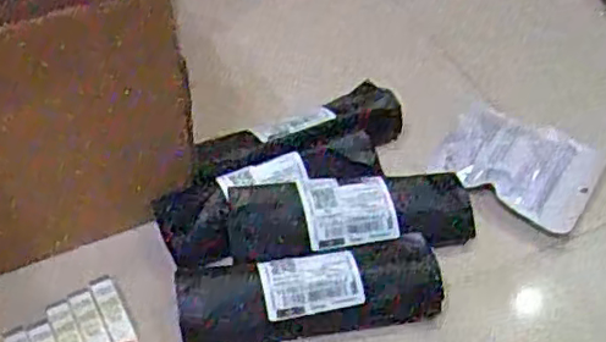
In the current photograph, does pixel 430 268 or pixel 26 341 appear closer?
pixel 26 341

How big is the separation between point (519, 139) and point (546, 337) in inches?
7.58

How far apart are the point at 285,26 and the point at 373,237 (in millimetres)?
194

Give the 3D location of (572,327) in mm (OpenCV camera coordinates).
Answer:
(209, 122, 593)

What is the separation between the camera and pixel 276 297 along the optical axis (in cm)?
56.6

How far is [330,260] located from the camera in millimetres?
586

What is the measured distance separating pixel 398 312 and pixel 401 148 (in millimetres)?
175

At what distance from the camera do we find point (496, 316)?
603 millimetres

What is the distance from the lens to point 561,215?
65.1 cm

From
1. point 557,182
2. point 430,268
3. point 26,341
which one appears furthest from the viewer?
point 557,182

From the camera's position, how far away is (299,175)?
2.135 ft

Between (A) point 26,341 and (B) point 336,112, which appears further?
(B) point 336,112

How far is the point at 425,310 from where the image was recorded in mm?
596

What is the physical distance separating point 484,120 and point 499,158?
0.175 ft

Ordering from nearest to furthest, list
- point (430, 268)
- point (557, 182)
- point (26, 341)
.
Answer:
1. point (26, 341)
2. point (430, 268)
3. point (557, 182)

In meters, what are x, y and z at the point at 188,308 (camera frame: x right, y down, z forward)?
(-0.090, 0.108, 0.585)

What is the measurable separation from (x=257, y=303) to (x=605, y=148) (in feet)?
1.16

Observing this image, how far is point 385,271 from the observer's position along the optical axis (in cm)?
60.2

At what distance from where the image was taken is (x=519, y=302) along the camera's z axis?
0.61 metres

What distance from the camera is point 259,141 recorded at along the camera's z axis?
676mm

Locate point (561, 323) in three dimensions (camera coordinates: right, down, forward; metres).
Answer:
(0.202, 0.119, 0.596)

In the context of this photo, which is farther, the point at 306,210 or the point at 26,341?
the point at 306,210

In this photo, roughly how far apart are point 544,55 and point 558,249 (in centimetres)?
18.6
